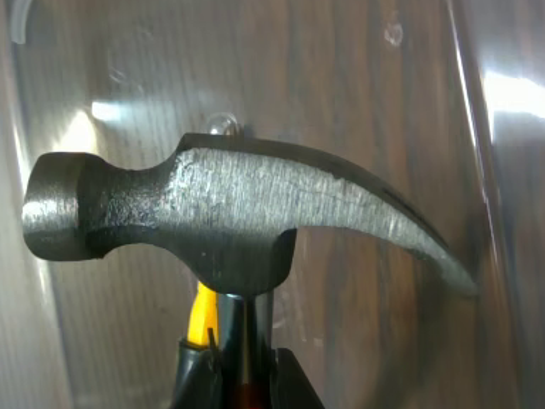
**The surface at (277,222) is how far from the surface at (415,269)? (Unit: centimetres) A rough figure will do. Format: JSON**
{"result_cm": 10}

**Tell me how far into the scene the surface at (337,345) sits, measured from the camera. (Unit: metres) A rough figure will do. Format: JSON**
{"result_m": 0.16}

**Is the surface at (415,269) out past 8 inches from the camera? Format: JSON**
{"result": false}

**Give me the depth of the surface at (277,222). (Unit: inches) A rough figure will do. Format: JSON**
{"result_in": 3}

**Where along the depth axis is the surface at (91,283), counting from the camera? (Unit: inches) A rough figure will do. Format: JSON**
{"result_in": 7}

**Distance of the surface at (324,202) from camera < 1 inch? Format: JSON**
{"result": false}

